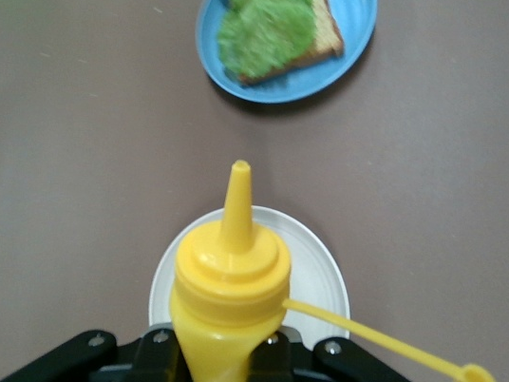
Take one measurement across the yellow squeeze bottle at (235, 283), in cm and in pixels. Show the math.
Actual size ≈ 3.6 cm
Opposite edges: (174, 276), (288, 290)
Size in pixels = √((288 - 174)² + (290 - 276)²) = 115 px
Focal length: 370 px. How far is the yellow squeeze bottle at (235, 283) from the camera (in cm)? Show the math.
Depth = focal length × actual size / size in pixels = 370 × 3.6 / 115 = 11.6 cm
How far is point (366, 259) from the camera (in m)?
0.34
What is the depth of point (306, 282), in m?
0.34
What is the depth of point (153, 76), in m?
0.46
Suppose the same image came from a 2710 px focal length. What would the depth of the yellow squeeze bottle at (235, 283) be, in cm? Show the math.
Depth = focal length × actual size / size in pixels = 2710 × 3.6 / 115 = 84.8 cm
